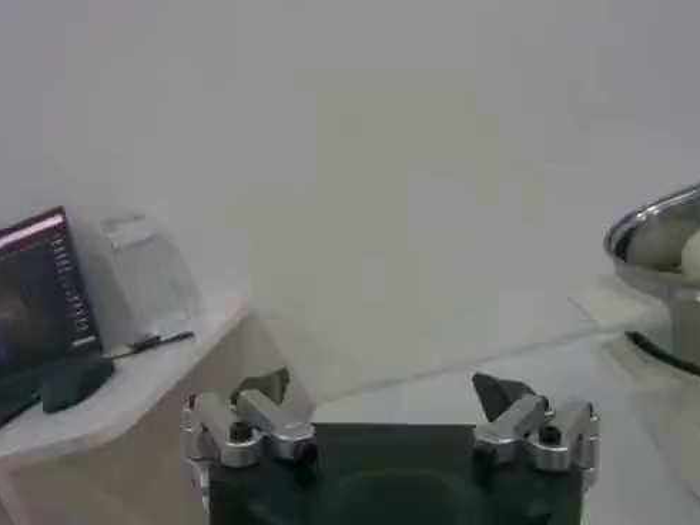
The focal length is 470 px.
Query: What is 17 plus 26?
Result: 17 plus 26 is 43.
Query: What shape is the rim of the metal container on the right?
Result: The rim of the metal container is rounded.
Query: Measure the straight-line distance from point (546, 244) to the open laptop at (6, 308). Answer in cm.
Result: 93.5 cm
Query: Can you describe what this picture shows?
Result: An open two-jaw gripper faces a pale wall, with a dark lit screen on a light surface to the left and a shiny metal container to the right.
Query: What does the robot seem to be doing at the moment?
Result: Holding its gripper open and empty
